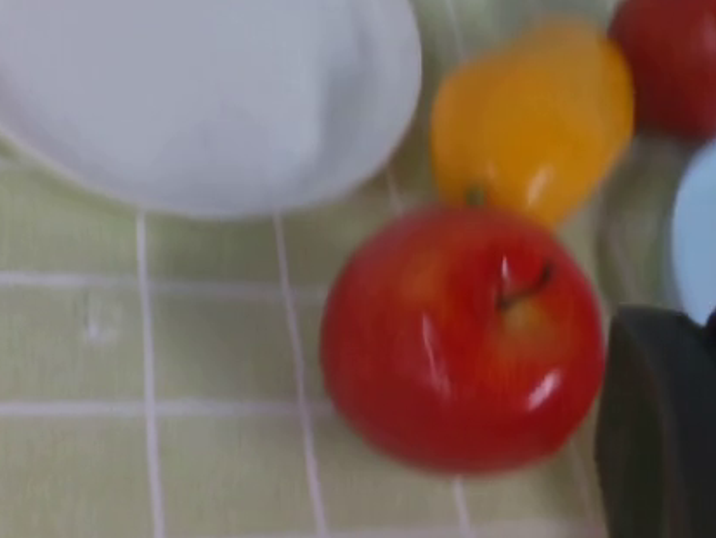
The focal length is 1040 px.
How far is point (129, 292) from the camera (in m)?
0.318
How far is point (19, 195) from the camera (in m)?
0.321
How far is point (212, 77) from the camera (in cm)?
37.3
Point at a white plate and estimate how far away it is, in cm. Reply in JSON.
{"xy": [170, 19], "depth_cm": 38.0}
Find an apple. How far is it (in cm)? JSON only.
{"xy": [463, 339], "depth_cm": 27.4}
